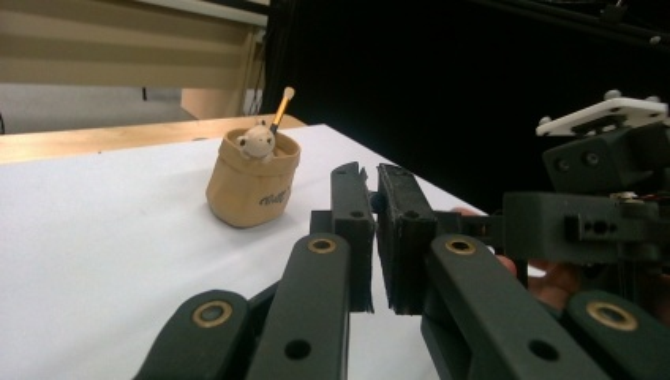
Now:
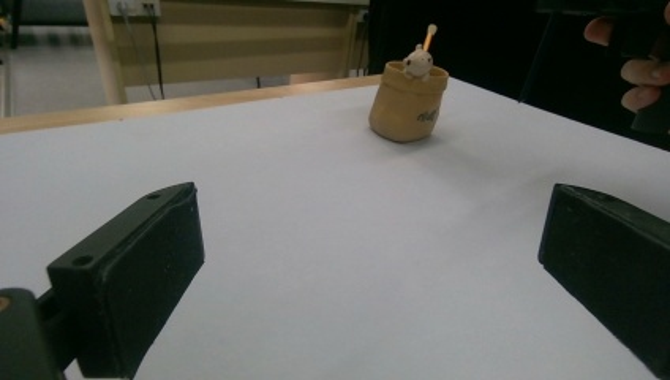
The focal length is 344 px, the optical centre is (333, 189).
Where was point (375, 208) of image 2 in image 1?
hidden
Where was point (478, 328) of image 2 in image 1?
out of view
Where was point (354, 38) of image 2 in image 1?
[252, 58]
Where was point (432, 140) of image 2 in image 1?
[282, 221]
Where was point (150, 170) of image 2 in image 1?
out of view
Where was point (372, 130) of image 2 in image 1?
[209, 209]
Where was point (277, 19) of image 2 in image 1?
[163, 27]
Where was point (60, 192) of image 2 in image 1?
out of view
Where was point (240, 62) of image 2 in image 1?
[115, 69]
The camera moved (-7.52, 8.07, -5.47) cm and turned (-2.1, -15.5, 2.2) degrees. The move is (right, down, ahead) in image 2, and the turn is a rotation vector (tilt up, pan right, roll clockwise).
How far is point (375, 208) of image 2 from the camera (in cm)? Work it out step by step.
In image 1: hidden, so can't triangulate
Depth by eye ≈ 28.6 cm
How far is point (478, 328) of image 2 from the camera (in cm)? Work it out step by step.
In image 1: out of view, so can't triangulate
Depth by eye ≈ 19.7 cm
